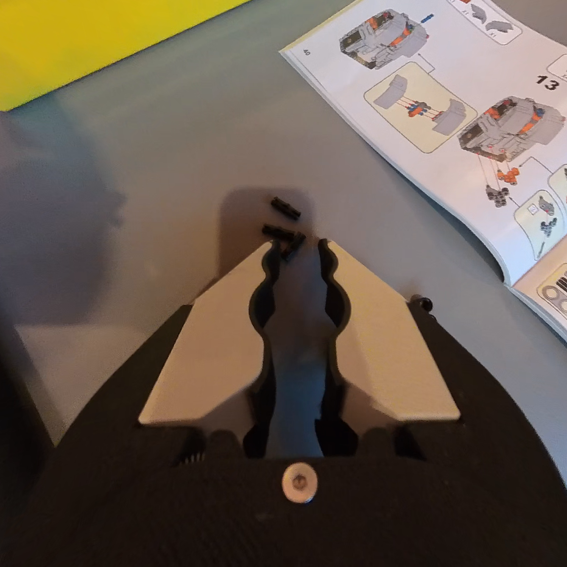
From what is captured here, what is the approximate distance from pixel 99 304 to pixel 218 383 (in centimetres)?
11.1

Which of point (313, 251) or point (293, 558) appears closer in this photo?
point (293, 558)

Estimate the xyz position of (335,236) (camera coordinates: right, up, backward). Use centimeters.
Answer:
(2.8, 2.5, -15.6)

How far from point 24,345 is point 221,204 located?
113 mm

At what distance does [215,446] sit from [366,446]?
29 millimetres

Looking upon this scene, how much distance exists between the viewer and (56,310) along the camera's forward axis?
6.11 inches

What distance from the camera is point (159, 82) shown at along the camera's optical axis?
17.4 cm

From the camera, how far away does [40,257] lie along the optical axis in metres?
0.160

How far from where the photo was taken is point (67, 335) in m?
0.153

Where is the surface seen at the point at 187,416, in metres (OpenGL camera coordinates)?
(-0.020, -0.028, -0.067)

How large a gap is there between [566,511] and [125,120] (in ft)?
0.723

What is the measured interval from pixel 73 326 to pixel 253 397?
0.405ft

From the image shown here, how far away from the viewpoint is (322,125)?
16.6 centimetres

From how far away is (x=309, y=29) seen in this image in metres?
0.177

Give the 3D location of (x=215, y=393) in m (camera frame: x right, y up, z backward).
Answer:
(-0.015, -0.025, -0.071)

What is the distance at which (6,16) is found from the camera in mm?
130

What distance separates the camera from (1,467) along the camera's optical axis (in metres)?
0.129

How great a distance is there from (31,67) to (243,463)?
0.206m

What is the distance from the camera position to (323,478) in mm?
52
